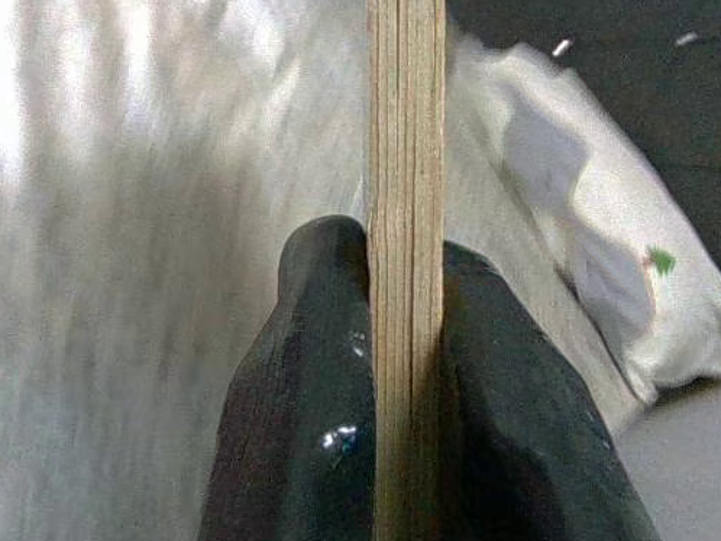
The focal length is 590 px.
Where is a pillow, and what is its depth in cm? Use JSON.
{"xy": [643, 277], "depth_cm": 81.8}
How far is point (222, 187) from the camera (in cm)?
29.0
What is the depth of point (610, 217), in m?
0.844
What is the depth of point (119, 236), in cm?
22.2
